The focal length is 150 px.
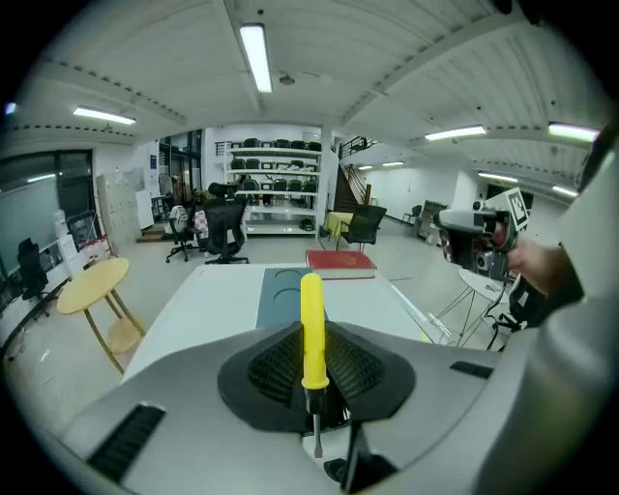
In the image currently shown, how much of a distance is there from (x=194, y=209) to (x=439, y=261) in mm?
5037

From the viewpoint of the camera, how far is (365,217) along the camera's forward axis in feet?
6.649

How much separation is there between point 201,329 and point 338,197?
618.7cm

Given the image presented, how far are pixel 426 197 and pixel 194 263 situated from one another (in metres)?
6.413

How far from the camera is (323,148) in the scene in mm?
2949

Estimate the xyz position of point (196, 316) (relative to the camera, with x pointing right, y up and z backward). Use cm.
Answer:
(-33.5, -19.9, -33.9)

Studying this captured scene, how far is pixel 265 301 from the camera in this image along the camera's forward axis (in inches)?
13.15

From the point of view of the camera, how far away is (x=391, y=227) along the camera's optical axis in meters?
4.888

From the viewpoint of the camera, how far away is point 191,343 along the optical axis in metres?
0.261

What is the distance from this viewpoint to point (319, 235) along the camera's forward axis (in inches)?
143.34

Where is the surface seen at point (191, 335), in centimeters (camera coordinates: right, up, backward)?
(-30.8, -22.5, -28.0)

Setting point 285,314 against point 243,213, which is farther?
point 243,213

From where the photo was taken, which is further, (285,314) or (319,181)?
(319,181)

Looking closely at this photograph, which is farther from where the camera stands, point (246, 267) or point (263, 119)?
point (263, 119)

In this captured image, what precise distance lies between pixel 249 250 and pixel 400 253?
126.83 inches

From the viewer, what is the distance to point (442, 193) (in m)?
3.393

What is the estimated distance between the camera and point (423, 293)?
178.4 cm

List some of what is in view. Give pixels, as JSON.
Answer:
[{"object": "yellow-handled screwdriver", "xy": [312, 329]}]
